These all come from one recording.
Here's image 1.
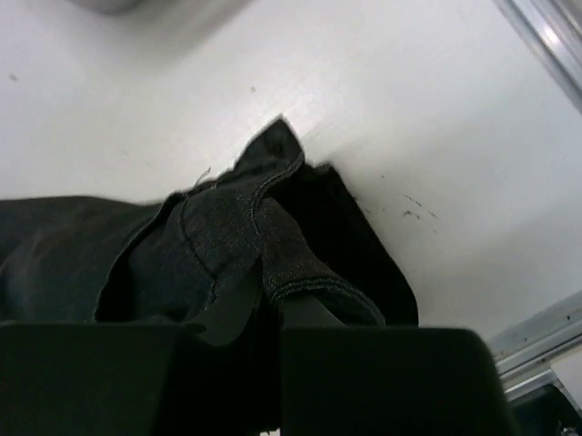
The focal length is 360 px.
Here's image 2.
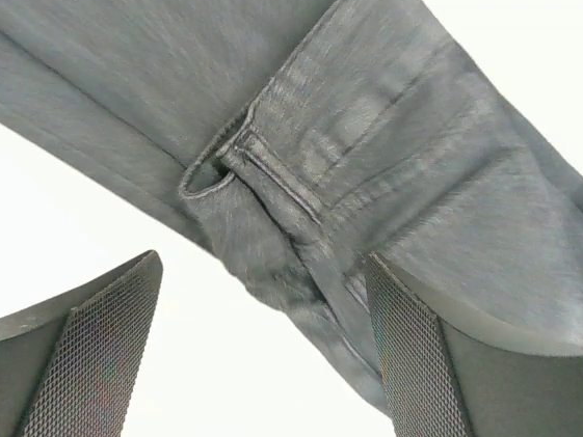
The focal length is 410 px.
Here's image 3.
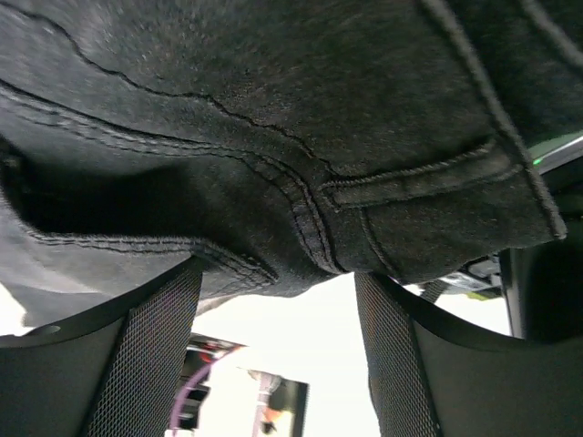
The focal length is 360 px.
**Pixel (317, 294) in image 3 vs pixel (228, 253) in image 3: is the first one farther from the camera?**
Yep.

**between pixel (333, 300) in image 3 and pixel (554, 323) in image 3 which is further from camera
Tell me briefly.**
That would be pixel (333, 300) in image 3.

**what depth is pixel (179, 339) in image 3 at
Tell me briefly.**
The camera is 11.8 cm from pixel (179, 339) in image 3.

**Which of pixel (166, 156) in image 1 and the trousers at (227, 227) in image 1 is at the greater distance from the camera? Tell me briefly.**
Pixel (166, 156) in image 1, I'd say.

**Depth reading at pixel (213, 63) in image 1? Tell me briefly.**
Estimated at 32.4 cm.

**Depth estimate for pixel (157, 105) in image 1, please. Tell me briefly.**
Pixel (157, 105) in image 1 sits about 34.1 cm away.

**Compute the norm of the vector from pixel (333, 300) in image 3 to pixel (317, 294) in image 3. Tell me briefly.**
About 1.7 cm.

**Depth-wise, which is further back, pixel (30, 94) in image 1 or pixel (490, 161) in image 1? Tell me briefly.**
That's pixel (30, 94) in image 1.

